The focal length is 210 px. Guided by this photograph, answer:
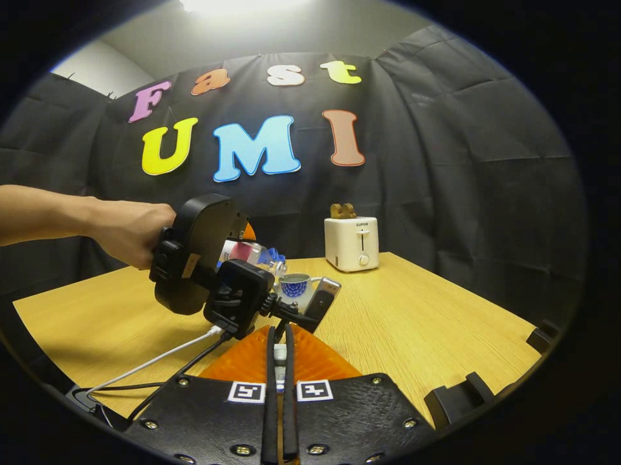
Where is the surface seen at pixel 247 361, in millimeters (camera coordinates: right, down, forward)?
(-30, 77, 85)

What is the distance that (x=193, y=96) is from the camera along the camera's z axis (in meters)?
0.718

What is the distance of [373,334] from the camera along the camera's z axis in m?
0.252

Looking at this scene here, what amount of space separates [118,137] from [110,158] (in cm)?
15.0

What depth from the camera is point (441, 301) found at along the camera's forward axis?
312 millimetres

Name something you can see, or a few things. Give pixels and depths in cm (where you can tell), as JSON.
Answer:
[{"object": "cream toaster", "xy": [352, 243], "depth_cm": 55.7}, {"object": "bottle", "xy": [251, 252]}, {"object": "teapot", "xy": [295, 285], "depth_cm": 34.6}, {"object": "wooden table", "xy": [413, 323], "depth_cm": 26.3}]

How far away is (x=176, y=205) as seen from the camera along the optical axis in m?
0.715

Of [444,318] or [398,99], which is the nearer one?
[444,318]

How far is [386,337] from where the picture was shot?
23.8cm

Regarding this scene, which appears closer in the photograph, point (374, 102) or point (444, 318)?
point (444, 318)

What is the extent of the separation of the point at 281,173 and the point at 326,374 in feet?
2.539

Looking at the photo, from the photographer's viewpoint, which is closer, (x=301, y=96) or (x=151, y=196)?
(x=151, y=196)

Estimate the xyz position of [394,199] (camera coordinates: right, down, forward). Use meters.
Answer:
(0.360, -0.158, 0.816)

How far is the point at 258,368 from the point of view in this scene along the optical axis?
80 millimetres

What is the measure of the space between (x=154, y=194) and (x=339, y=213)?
0.763 m

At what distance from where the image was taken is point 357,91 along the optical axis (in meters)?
0.801

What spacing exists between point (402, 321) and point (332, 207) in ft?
1.606

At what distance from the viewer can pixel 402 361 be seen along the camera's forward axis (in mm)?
178
